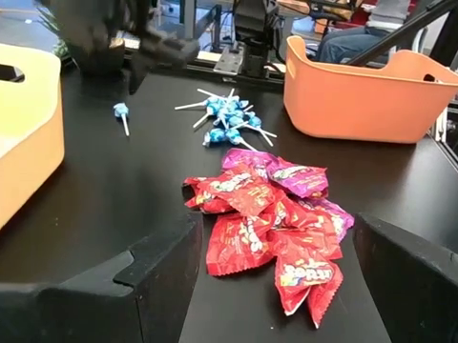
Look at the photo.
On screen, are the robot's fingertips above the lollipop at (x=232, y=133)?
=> no
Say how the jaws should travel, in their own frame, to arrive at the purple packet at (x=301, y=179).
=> 4.8 centimeters right, 7.4 centimeters down, 24.2 centimeters forward
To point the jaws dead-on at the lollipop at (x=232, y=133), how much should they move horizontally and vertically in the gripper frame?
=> 3.9 centimeters left, 4.4 centimeters down
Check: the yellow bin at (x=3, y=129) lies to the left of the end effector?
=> yes
